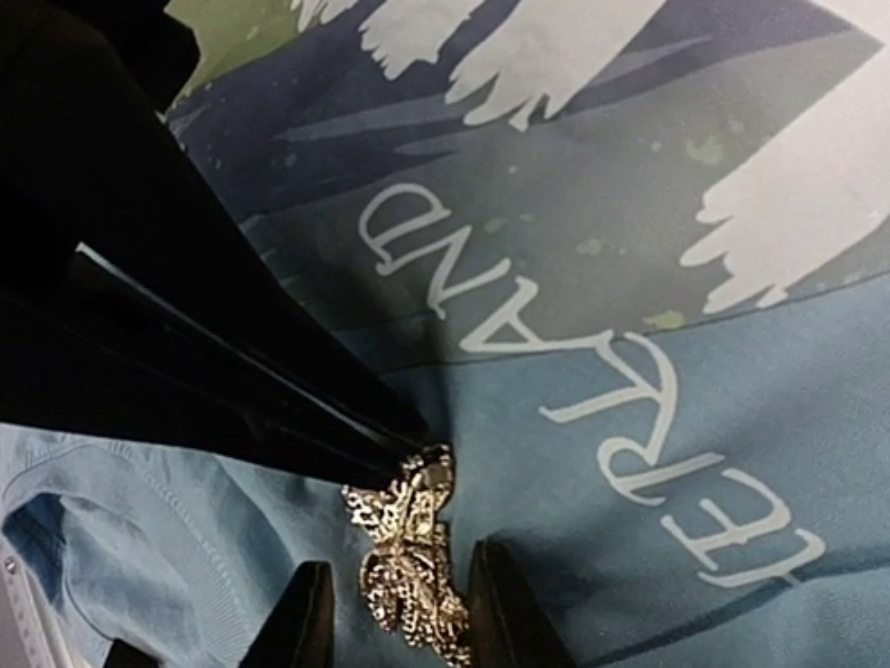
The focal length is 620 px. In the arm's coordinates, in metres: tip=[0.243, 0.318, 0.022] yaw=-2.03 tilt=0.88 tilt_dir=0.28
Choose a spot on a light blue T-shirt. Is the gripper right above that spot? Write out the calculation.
Light blue T-shirt: at (597, 132)
Going straight down, the gripper lands at: (407, 581)
Error right in the image ≈ 0.034 m
Error up in the image ≈ 0.071 m
Image right, in the arm's axes = (cos(yaw), sin(yaw)) = (cos(-2.03), sin(-2.03)) = (-0.443, -0.896)
Image up, in the arm's axes = (-sin(yaw), cos(yaw)) = (0.896, -0.443)
Move = error right × image right + error up × image up = 0.034 × (-0.443, -0.896) + 0.071 × (0.896, -0.443) = (0.049, -0.062) m
Target = tip + move = (0.243, 0.318) + (0.049, -0.062) = (0.292, 0.256) m
Length of the move = √(0.049² + (-0.062)²) = 0.079 m
Lined up (within 0.02 m)? 0.079 ≥ 0.02, so no
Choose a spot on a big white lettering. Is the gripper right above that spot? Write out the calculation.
Big white lettering: at (737, 533)
Going straight down, the gripper lands at: (407, 581)
Error right in the image ≈ 0.052 m
Error up in the image ≈ 0.012 m
Image right, in the arm's axes = (cos(yaw), sin(yaw)) = (cos(-2.03), sin(-2.03)) = (-0.443, -0.896)
Image up, in the arm's axes = (-sin(yaw), cos(yaw)) = (0.896, -0.443)
Move = error right × image right + error up × image up = 0.052 × (-0.443, -0.896) + 0.012 × (0.896, -0.443) = (-0.012, -0.052) m
Target = tip + move = (0.243, 0.318) + (-0.012, -0.052) = (0.231, 0.266) m
Length of the move = √((-0.012)² + (-0.052)²) = 0.053 m
Lined up (within 0.02 m)? 0.053 ≥ 0.02, so no
